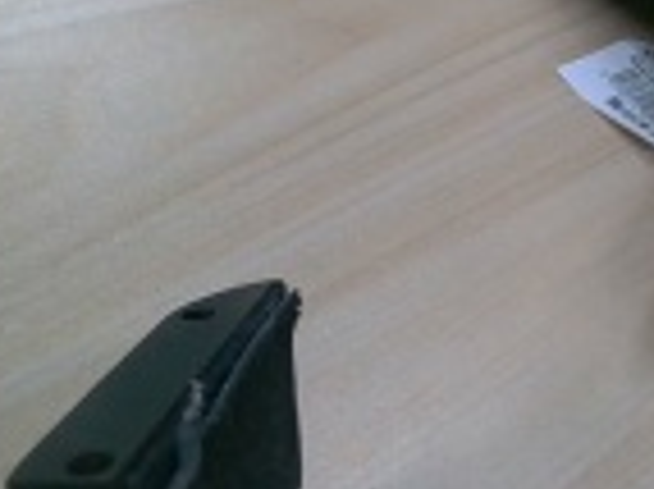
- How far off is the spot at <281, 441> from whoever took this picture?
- 9.5 centimetres
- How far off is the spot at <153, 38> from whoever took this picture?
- 19.8 centimetres
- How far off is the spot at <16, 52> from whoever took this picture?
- 19.1 centimetres
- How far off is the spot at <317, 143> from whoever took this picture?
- 18.6 centimetres
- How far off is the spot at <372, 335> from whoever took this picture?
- 16.1 centimetres
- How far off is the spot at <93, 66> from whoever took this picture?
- 19.1 centimetres
